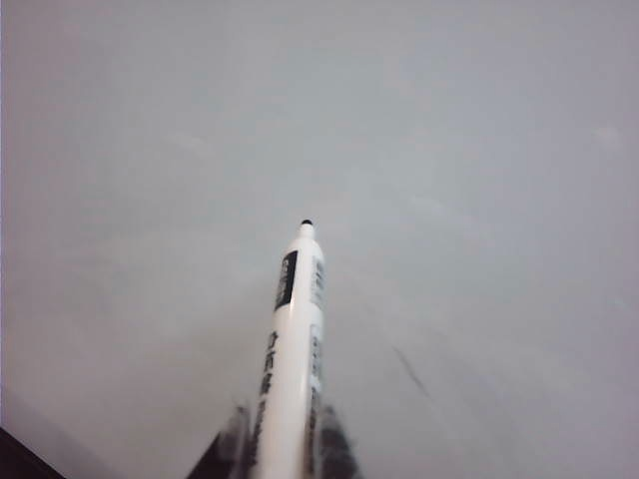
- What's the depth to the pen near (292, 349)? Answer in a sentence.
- The camera is separated from the pen near (292, 349) by 11.4 cm.
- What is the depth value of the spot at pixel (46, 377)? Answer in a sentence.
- The spot at pixel (46, 377) is at a depth of 39.1 cm.
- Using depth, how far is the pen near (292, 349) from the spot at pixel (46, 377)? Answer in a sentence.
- Between the pen near (292, 349) and the spot at pixel (46, 377), the distance is 37.2 cm.
